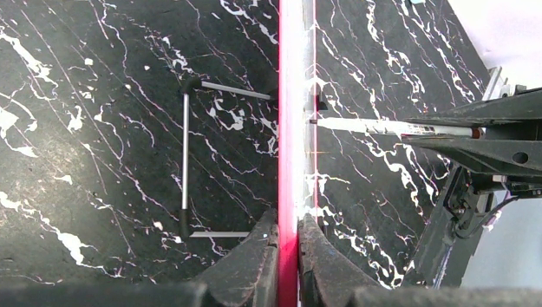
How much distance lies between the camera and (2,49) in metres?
0.299

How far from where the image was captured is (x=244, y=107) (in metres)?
0.408

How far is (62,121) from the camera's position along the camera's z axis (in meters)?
0.311

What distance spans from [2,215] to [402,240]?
0.455m

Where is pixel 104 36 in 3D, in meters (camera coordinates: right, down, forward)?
(-0.145, -0.102, 0.342)

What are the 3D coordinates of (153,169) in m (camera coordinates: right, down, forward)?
(-0.105, 0.015, 0.343)

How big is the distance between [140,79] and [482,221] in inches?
22.88

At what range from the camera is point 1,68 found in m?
0.296

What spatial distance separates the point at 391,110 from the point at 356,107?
74mm

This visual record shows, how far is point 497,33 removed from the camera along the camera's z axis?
714 mm

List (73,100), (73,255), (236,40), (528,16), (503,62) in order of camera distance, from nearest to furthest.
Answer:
(73,255) < (73,100) < (236,40) < (528,16) < (503,62)

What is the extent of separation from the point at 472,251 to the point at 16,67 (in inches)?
25.96

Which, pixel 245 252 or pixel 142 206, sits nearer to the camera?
pixel 245 252

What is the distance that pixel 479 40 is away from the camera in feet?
2.427

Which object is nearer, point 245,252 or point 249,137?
point 245,252

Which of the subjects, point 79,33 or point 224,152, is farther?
point 224,152

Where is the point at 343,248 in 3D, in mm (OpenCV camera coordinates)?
(90, 117, 451)

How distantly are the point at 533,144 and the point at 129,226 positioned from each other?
1.025ft

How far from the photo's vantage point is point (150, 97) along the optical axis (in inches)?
13.96

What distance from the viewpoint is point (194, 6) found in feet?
1.307

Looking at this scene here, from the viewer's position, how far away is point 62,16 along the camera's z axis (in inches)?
12.88

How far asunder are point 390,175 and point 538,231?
49.9 cm

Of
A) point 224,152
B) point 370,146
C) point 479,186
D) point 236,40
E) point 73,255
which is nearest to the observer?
point 73,255
